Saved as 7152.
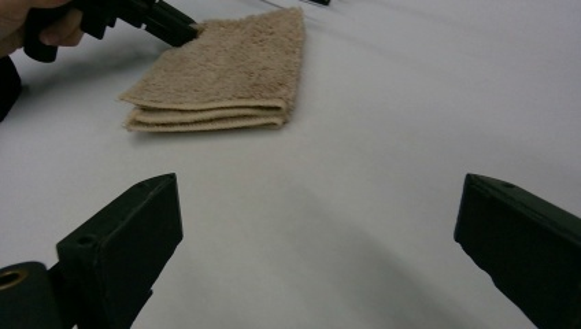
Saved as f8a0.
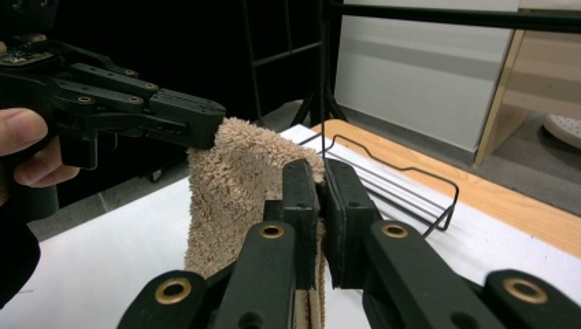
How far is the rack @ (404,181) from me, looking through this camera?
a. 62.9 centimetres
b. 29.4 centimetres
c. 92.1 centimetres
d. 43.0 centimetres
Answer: d
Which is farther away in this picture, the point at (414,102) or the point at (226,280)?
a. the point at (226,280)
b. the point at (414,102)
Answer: b
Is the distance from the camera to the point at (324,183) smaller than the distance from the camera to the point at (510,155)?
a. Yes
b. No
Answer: a
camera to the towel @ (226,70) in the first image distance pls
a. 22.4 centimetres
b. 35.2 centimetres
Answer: a
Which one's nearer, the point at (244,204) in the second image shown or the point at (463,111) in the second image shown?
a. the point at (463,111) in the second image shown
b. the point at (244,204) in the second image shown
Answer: b
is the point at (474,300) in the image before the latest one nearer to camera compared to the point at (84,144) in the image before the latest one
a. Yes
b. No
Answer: a
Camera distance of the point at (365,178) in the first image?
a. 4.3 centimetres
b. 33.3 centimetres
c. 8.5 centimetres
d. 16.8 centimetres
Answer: d
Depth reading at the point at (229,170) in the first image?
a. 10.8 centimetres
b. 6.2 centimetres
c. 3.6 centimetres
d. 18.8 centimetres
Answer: d
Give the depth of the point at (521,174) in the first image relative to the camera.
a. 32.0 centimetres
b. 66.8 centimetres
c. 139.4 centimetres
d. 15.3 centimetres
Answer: d
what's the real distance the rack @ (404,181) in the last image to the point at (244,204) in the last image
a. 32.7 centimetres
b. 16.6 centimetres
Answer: a
